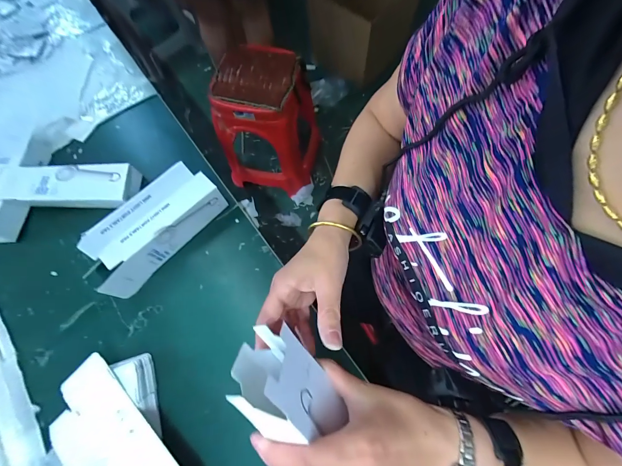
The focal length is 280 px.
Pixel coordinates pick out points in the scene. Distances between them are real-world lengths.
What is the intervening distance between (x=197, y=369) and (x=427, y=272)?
0.350m

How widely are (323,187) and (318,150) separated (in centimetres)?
17.9

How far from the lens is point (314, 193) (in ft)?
4.275

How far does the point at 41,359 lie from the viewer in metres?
0.407

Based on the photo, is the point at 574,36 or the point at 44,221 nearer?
the point at 574,36

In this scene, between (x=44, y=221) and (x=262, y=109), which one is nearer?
(x=44, y=221)

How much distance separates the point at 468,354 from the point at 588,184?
0.483 ft

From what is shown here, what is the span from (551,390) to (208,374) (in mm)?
392

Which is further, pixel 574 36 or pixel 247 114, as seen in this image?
pixel 247 114

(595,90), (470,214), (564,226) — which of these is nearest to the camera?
(595,90)

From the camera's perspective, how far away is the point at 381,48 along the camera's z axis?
1347 millimetres

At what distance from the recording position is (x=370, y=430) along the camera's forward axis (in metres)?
0.210

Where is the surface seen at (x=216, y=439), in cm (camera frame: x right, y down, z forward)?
(-12.4, 27.2, 37.3)

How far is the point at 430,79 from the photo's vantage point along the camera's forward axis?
0.232 metres

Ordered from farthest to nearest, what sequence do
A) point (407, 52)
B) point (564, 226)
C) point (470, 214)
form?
1. point (407, 52)
2. point (470, 214)
3. point (564, 226)

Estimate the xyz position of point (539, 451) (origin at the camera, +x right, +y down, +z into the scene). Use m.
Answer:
(0.213, 0.204, 0.265)

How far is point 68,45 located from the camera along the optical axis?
1.901ft

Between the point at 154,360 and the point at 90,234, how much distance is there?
0.641 feet

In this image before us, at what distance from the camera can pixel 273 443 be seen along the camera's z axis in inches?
8.39

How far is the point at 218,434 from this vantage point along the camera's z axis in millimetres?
377

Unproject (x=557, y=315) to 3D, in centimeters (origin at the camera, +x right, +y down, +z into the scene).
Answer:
(15.0, 5.0, 17.3)

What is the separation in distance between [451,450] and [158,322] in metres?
0.391

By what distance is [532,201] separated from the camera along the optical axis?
17.1 cm
